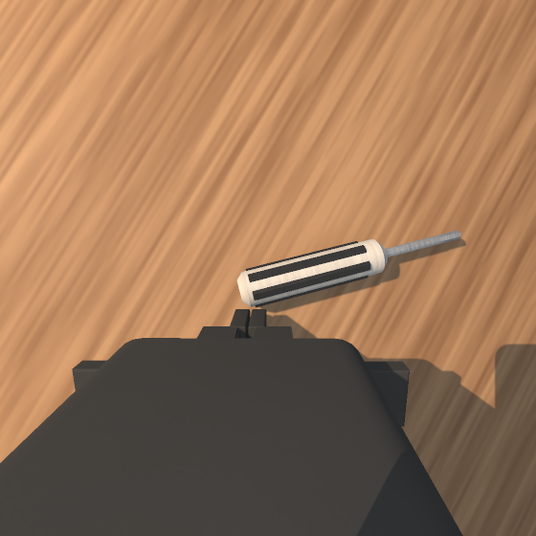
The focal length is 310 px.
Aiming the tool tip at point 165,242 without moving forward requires 4.0 centimeters left and 3.8 centimeters up.
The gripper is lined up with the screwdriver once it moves 3.1 centimeters right and 2.8 centimeters up.
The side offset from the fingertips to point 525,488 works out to 14.1 centimeters right.
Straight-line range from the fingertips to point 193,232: 5.3 centimeters.
